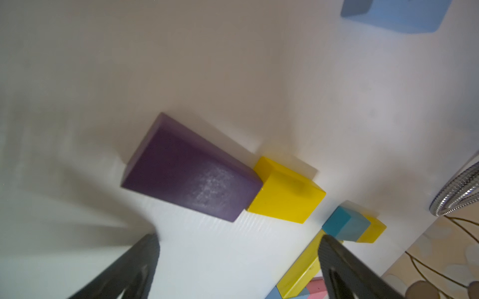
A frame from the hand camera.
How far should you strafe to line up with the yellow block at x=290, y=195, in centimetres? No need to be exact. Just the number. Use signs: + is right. +3
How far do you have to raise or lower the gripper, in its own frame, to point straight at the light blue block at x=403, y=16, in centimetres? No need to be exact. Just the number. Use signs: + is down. -10
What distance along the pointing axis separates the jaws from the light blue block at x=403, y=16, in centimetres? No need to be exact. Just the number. 3
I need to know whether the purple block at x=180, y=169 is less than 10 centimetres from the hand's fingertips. Yes
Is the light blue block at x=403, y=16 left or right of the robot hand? right
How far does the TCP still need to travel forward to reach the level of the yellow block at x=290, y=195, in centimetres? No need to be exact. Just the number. 2
